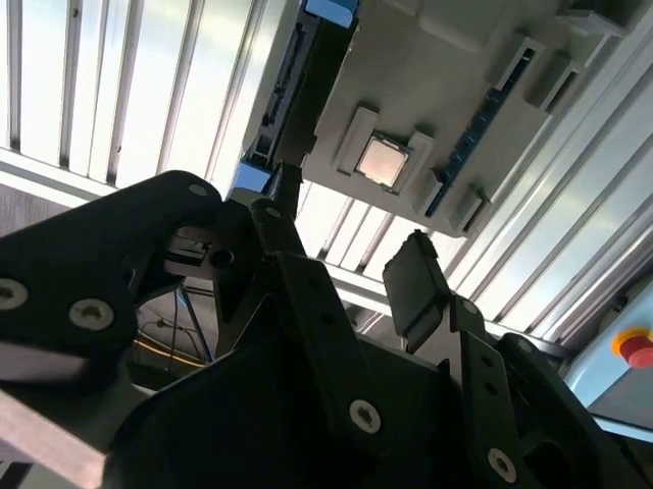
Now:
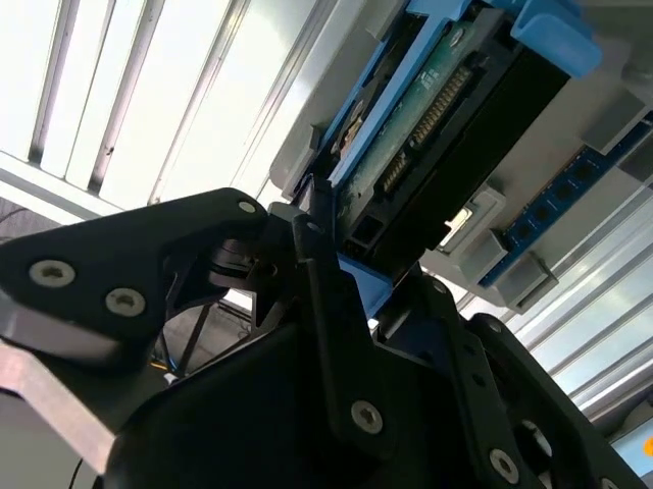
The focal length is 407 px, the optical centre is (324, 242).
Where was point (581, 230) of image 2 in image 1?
[508, 159]
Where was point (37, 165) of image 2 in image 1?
[66, 168]
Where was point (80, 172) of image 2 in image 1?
[98, 169]
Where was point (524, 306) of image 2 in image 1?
[470, 230]
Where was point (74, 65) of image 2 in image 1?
[82, 87]
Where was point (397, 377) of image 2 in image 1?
on the gripper
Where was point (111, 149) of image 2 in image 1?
[119, 147]
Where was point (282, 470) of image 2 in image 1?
on the gripper
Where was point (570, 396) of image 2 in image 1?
[544, 314]
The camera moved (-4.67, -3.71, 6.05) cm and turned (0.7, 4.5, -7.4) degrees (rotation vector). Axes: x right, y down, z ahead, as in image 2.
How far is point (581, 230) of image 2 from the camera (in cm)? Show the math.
In image 1: (508, 159)
Lens distortion: small
Without the rotation = (508, 159) rotated by (-0.7, -4.5, 7.4) degrees = (479, 188)
Shift in x = 479 - 581 = -102 px
Pixels from centre = 479 - 324 = 155 px
Depth = (focal length × move right - pixels from centre × move ahead) / shift = (407 × (-4.67) - 155 × 6.05) / (-102) = (-1900.69 - 937.75) / (-102) = -2838.44 / (-102) = 27.8 cm
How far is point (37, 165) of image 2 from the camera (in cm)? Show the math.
In image 1: (66, 168)
Lens distortion: small
Without the rotation = (66, 168) rotated by (-0.7, -4.5, 7.4) degrees = (32, 133)
Shift in y = 133 - 165 = -32 px
Pixels from centre = 133 - 242 = -109 px
Depth = (focal length × move down - pixels from centre × move ahead) / shift = (407 × (-3.71) - (-109) × 6.05) / (-32) = (-1509.97 - (-659.45)) / (-32) = -850.52 / (-32) = 26.6 cm
